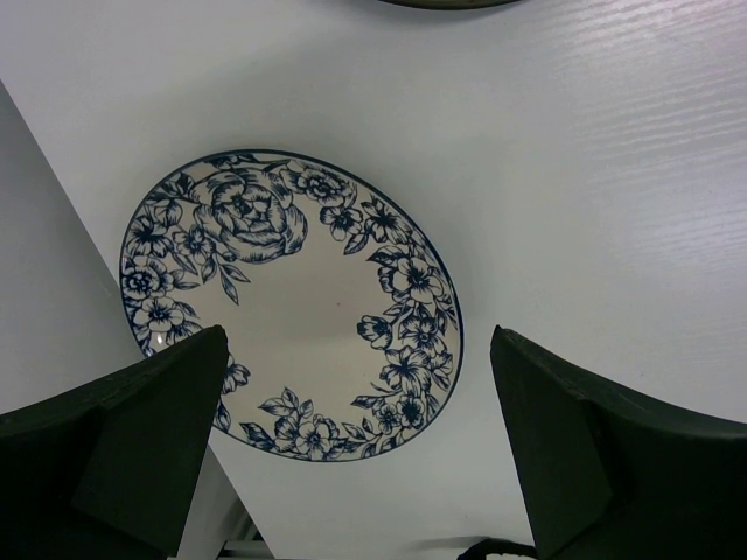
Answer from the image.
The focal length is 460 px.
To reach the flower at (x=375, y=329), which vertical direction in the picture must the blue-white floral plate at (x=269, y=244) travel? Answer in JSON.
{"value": "down"}

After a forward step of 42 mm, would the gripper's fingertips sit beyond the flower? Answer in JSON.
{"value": false}

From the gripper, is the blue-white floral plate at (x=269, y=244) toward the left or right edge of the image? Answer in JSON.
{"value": "left"}

